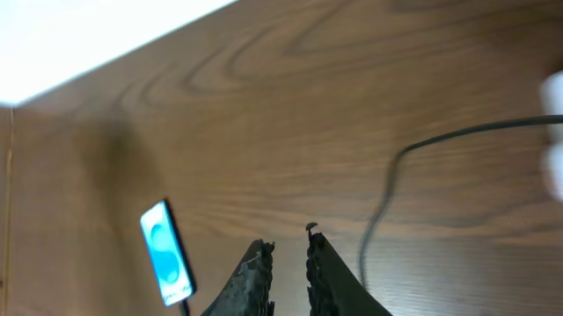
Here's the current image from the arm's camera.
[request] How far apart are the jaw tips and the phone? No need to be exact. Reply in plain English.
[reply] I'd put it at 42 cm.
